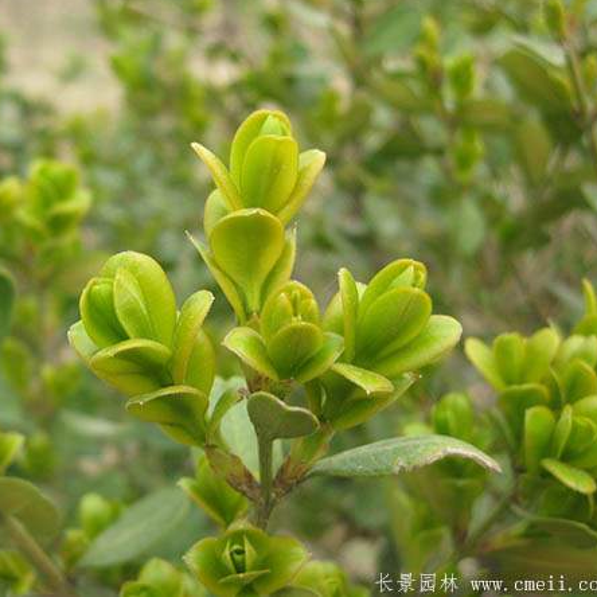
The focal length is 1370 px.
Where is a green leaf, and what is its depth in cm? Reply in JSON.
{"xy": [400, 456], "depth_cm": 14.4}
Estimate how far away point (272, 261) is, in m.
0.14
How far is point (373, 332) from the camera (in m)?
0.14
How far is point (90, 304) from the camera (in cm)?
14.1
